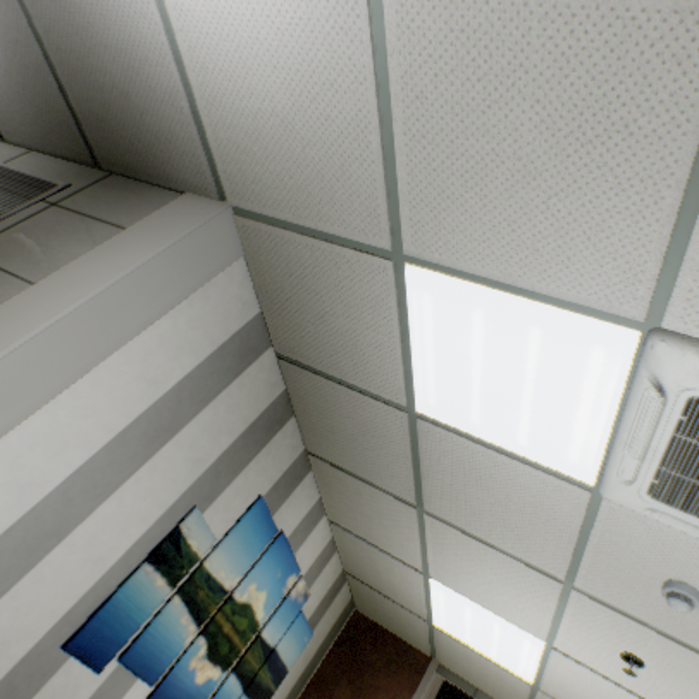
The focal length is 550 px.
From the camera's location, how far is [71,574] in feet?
9.02

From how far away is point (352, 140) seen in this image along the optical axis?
6.69 feet

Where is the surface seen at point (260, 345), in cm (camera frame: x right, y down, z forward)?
(-51, -3, 334)

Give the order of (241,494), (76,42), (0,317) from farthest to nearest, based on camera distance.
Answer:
1. (241,494)
2. (76,42)
3. (0,317)

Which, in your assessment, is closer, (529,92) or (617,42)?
(617,42)

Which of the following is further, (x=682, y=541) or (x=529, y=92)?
(x=682, y=541)

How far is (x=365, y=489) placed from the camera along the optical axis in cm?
395

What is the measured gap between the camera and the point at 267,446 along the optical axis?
3745 mm

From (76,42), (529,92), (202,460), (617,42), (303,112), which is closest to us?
(617,42)

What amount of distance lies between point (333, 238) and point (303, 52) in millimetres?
765

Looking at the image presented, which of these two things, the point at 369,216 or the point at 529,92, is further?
the point at 369,216

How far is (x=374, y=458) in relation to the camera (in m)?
3.56

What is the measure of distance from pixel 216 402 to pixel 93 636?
1.34 metres

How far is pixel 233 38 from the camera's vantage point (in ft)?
6.81

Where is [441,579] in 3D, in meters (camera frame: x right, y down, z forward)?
(0.72, 1.76, 4.19)

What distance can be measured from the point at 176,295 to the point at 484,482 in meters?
1.87

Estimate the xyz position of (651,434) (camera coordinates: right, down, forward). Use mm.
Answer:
(1140, 319, 1984)

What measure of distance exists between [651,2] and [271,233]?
5.98 feet

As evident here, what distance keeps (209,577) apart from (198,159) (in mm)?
2572

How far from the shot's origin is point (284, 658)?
500 cm

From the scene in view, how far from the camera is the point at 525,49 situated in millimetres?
1477

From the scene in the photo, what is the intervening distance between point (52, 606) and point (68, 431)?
92cm

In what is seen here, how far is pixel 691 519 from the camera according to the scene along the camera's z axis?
214cm
